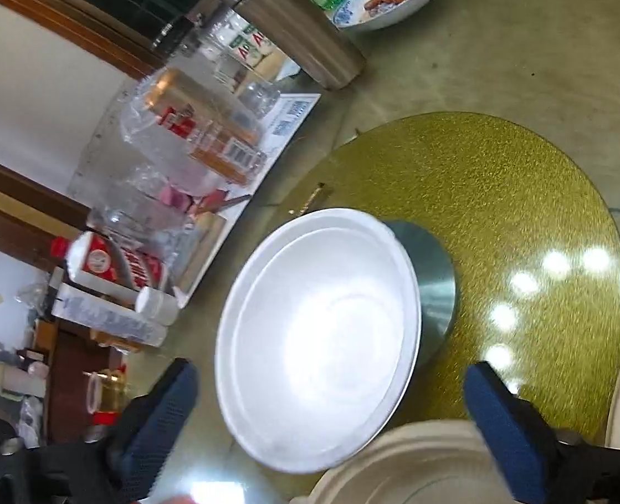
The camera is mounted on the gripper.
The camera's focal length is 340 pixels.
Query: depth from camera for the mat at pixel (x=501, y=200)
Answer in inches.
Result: 7.5 in
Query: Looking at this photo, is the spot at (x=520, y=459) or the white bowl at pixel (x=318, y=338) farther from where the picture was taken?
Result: the white bowl at pixel (x=318, y=338)
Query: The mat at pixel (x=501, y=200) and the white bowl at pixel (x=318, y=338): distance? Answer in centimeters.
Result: 15.0 cm
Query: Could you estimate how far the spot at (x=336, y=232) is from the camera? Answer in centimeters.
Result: 19.9 cm
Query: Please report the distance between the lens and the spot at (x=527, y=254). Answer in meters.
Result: 0.167 m
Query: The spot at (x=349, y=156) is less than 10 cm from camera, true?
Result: no
